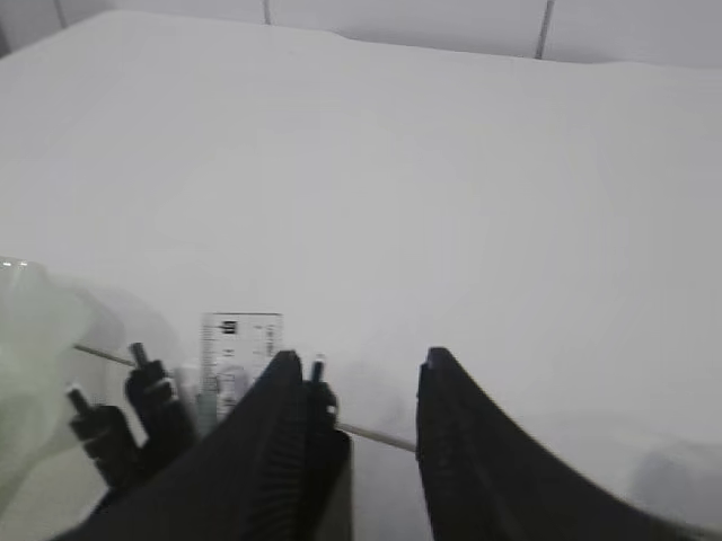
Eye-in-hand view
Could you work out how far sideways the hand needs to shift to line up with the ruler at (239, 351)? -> left 4.3 cm
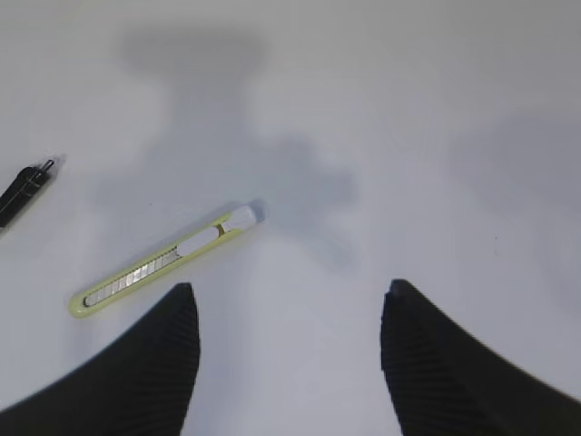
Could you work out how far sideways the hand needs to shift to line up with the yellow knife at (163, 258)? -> left 7.5 cm
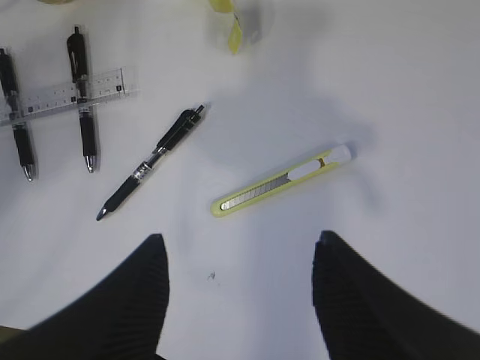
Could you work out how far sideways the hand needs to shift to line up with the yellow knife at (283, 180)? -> right 4.1 cm
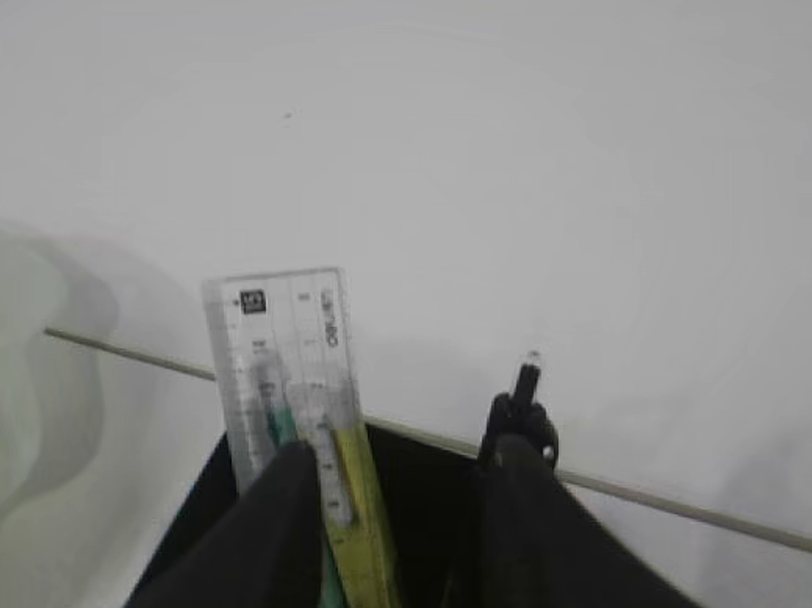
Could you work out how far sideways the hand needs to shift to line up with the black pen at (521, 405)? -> right 2.6 cm
